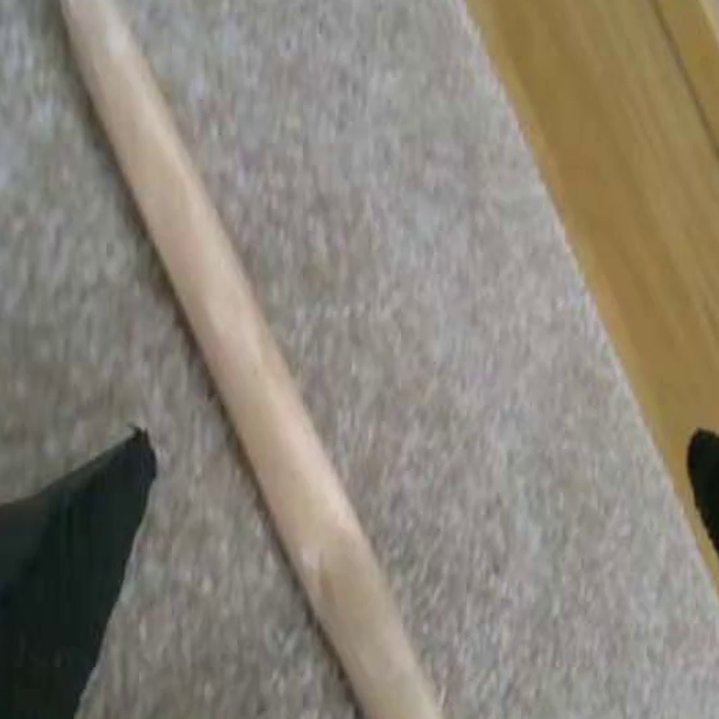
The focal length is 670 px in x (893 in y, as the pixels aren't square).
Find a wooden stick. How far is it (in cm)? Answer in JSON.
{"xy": [325, 539], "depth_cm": 15.7}
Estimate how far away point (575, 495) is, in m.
0.280
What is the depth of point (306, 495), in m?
0.156
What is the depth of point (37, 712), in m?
0.084
